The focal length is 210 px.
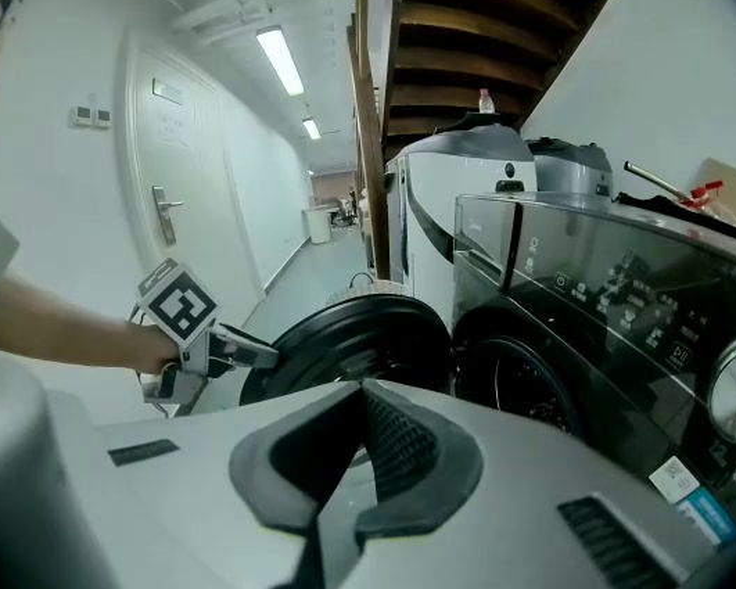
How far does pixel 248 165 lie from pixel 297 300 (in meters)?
1.597

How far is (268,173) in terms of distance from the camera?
2.392 m

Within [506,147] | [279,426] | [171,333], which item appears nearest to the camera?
[279,426]

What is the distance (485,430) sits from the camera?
2.47 inches

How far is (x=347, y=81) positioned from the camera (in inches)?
79.43

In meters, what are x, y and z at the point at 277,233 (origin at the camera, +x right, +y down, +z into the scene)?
(-1.238, -0.825, 2.655)

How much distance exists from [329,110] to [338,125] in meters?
0.766

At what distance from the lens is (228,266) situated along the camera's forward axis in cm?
149.9

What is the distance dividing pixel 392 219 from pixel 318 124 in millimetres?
3923

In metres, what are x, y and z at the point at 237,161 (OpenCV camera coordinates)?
(-1.305, -1.308, 1.639)

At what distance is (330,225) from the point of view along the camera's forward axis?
159.45 inches

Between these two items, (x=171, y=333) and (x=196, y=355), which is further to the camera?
(x=196, y=355)

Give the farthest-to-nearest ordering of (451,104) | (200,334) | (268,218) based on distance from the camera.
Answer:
(268,218)
(451,104)
(200,334)

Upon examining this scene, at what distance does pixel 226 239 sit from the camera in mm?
1502

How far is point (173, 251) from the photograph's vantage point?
3.093 ft

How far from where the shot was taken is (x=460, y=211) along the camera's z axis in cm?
38.7

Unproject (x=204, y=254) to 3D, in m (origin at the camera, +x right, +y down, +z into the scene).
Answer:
(-1.143, -0.262, 1.221)

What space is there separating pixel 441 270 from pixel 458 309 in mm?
317

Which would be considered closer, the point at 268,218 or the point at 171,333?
the point at 171,333

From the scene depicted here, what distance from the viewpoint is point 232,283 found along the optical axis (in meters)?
1.537

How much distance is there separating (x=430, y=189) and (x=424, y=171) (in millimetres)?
72

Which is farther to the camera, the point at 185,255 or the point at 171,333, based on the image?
the point at 185,255

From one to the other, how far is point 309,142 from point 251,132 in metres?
2.136
